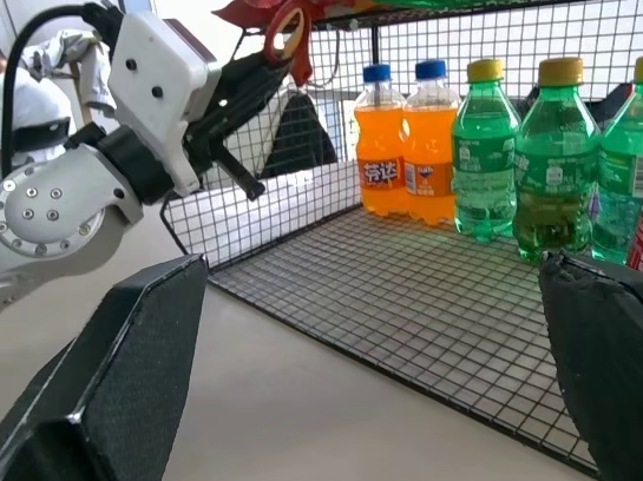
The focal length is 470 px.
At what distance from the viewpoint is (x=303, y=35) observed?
31.4cm

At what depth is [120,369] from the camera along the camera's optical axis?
64mm

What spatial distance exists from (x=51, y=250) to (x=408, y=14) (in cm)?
27.1

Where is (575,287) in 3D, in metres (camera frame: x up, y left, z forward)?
(-0.008, -0.045, 0.083)

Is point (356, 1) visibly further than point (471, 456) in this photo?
Yes

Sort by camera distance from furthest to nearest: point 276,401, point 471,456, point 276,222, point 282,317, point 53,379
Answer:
1. point 276,222
2. point 282,317
3. point 276,401
4. point 471,456
5. point 53,379

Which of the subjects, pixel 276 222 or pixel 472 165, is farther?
pixel 276 222

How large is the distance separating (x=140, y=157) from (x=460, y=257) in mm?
272

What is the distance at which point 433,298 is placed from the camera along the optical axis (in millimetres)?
353

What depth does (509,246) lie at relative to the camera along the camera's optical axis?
413mm

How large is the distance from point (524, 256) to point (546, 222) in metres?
0.042

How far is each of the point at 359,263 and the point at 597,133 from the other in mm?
212

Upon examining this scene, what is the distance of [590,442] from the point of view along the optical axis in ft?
0.259

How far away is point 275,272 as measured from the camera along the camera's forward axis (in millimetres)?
418

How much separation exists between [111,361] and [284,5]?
11.85 inches

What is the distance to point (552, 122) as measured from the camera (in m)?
0.333

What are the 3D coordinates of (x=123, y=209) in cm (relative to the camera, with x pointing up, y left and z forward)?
(1.8, 11.3, 26.5)

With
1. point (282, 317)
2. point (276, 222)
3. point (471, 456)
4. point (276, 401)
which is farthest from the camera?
point (276, 222)

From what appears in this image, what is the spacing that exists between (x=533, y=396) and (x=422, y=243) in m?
0.207

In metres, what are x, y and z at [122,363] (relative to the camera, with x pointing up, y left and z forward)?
(-0.017, 0.027, 0.064)

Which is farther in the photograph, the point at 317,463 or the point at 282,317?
the point at 282,317

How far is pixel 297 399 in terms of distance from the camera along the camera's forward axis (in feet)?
0.902

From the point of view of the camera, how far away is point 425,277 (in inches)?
15.08
